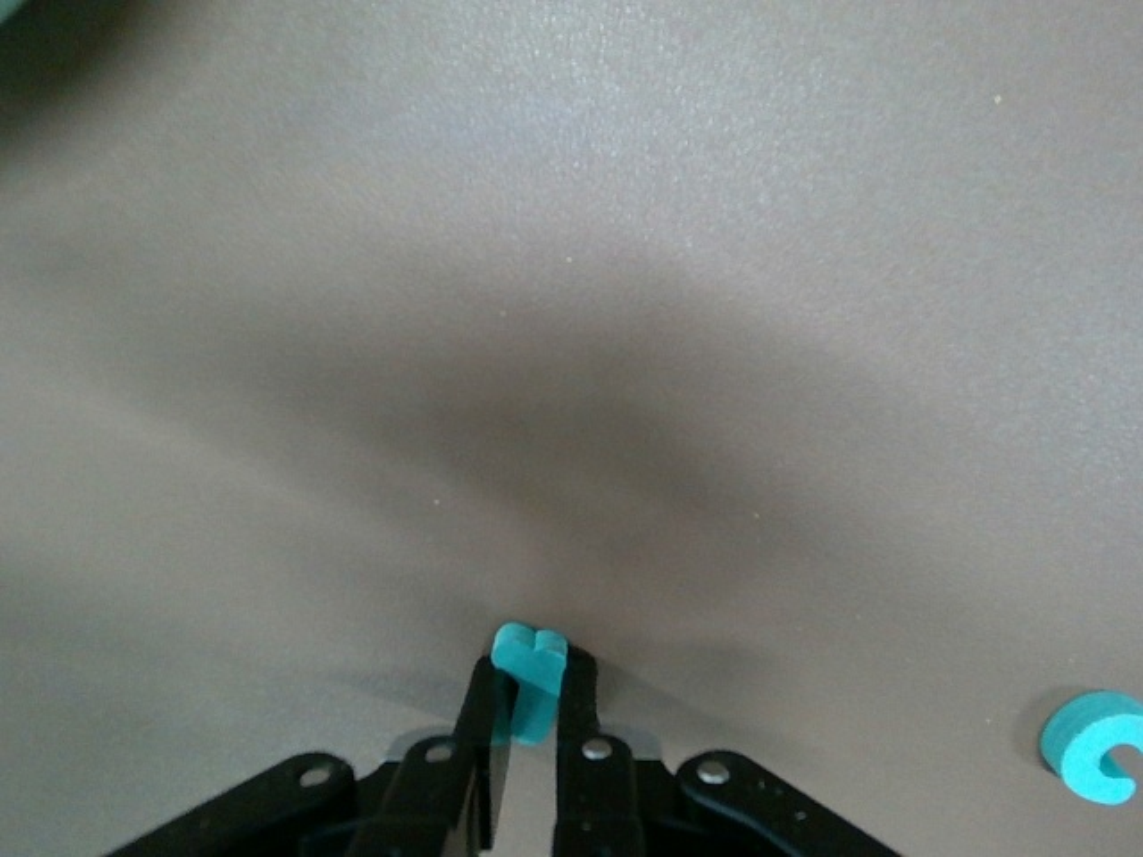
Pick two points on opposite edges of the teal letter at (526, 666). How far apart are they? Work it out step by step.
True size ≈ 2.2 cm
Endpoints: (514, 726), (534, 630)
Apparent size = √((534 − 514)² + (726 − 630)²) = 98 px
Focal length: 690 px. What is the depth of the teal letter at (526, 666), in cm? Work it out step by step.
Distance from the camera = focal length × true size ÷ apparent size = 690 × 2.2 ÷ 98 = 15.5 cm
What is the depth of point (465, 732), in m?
0.127
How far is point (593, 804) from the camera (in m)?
0.098
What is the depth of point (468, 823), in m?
0.113
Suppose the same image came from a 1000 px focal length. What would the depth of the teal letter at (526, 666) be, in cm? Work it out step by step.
Distance from the camera = focal length × true size ÷ apparent size = 1000 × 2.2 ÷ 98 = 22.4 cm
